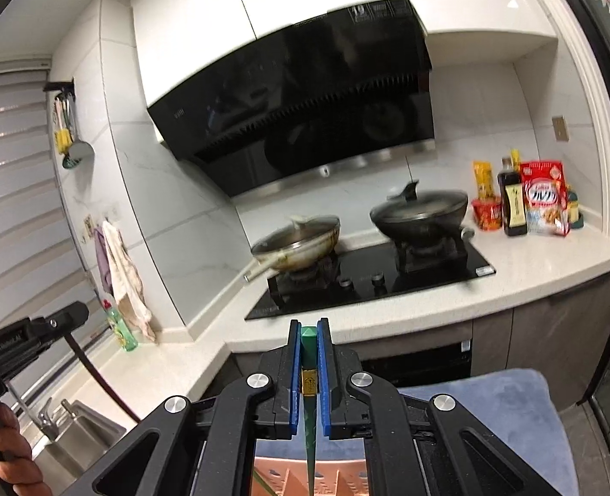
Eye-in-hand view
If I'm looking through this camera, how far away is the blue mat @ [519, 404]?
It's about 28.3 cm away.
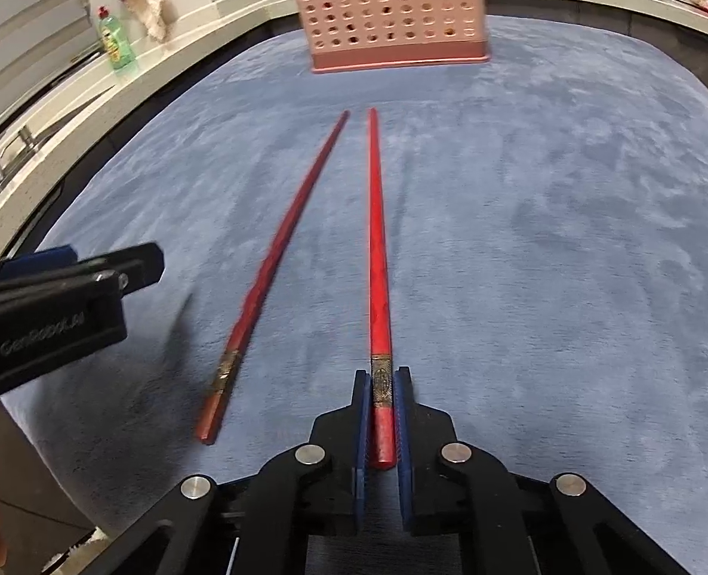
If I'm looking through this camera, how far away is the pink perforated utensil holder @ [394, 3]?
It's about 26.7 cm away.
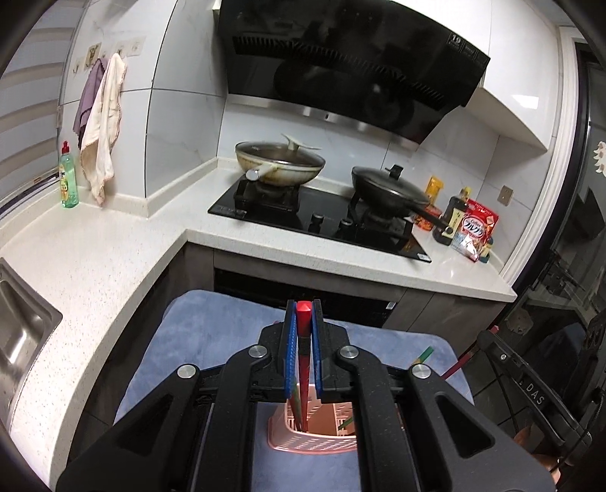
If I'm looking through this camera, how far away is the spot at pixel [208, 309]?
It's about 44.1 cm away.
